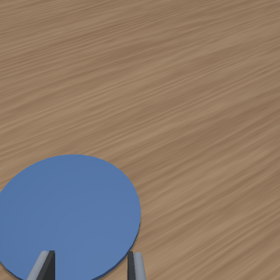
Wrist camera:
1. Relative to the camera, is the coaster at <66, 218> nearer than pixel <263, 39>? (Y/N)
Y.
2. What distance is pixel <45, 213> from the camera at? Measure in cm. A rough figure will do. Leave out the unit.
21
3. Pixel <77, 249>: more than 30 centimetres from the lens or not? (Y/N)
N.
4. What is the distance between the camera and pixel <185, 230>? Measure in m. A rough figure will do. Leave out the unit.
0.21
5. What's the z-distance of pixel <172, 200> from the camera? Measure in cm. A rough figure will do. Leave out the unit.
22
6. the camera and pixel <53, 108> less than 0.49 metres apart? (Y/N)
Y.
